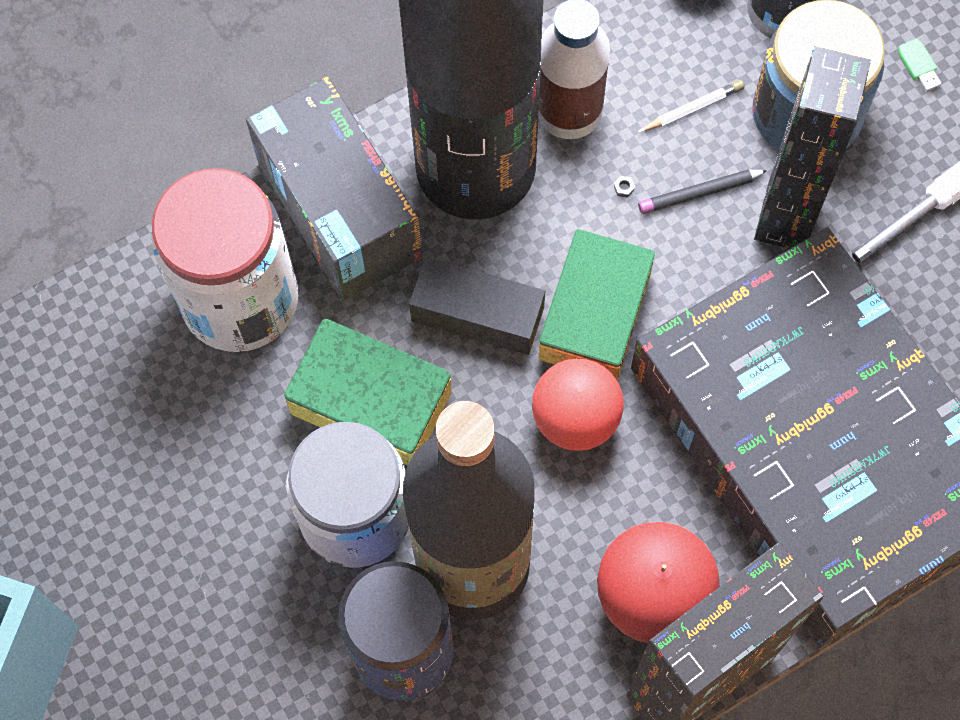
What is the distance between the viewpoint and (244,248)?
3.697 ft

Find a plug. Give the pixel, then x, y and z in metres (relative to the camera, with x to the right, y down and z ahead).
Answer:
[919, 64], at (0.324, -0.218, 1.307)

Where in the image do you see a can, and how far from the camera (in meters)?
[397, 630], 1.054 meters

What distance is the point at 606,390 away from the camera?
3.851 feet

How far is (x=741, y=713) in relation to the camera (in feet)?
5.93

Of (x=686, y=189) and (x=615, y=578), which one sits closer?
(x=615, y=578)

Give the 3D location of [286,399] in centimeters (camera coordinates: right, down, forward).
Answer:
(-13.0, 2.7, 119.6)

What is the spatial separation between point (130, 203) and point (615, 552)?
41.06 inches

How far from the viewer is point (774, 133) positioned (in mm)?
1271

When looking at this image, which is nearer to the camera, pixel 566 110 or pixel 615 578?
pixel 615 578

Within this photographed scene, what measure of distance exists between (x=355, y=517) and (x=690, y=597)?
8.51 inches

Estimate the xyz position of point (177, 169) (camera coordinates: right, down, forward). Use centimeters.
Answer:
(-34.5, -21.7, 202.2)

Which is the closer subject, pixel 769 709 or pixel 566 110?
pixel 566 110

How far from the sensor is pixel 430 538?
100.4 cm

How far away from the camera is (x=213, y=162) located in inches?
79.72

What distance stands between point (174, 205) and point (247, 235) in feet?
0.17

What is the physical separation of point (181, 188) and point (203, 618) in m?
0.28

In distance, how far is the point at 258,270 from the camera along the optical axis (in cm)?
114.0

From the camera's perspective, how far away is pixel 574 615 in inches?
46.44
